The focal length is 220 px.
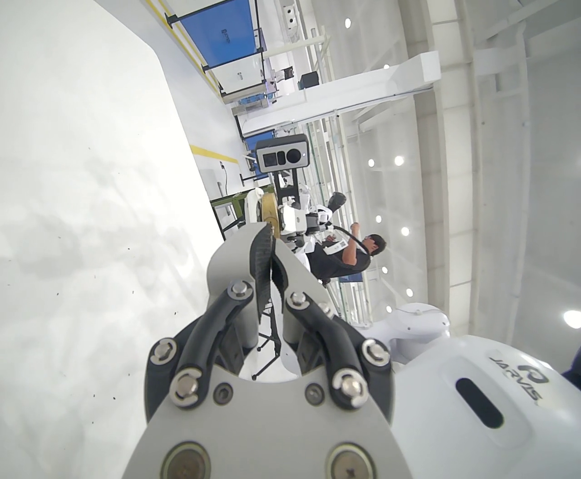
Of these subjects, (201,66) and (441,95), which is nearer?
(441,95)

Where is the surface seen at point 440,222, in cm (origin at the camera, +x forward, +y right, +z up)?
(389.6, 306.9, 36.8)

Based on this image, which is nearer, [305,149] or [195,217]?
[305,149]

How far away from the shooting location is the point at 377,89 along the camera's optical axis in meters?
3.776

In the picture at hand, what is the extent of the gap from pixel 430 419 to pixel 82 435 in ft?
1.265

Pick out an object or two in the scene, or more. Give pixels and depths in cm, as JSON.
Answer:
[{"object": "padlock", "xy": [267, 211], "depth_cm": 16.8}]

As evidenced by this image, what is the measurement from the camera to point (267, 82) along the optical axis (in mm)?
4435

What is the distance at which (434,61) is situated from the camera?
9.362 ft

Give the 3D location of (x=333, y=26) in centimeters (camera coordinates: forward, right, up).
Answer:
(446.0, 129.5, 471.5)

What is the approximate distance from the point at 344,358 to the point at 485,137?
429.9 centimetres

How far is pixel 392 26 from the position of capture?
338.7 centimetres

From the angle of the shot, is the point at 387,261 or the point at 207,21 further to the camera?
the point at 387,261

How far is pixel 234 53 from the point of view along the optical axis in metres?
3.441

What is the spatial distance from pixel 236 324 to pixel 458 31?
4595 mm

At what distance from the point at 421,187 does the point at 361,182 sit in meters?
1.643

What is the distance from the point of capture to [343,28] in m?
4.443

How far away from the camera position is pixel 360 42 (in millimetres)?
4166

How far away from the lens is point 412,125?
12.788 feet
